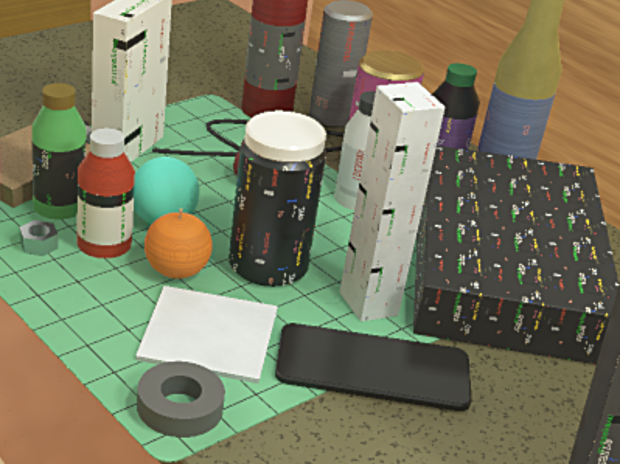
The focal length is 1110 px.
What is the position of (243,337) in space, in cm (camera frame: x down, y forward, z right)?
(8.8, 92.5, -5.6)

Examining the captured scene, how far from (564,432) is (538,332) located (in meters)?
0.097

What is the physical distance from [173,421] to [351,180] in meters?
0.386

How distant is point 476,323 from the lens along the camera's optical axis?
95.6cm

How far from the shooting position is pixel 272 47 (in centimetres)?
122.4

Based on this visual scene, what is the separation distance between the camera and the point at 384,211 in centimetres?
91.4

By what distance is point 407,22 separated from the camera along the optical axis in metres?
1.586

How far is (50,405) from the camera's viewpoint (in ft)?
5.716

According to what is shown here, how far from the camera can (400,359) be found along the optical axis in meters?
0.924

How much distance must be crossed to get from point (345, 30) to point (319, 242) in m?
0.269

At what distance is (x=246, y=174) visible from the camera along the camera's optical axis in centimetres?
94.8

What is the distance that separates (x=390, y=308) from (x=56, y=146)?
0.336 m

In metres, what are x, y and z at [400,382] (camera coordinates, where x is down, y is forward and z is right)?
(0.121, 0.898, 0.071)

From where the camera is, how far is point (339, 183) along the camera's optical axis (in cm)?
113.0

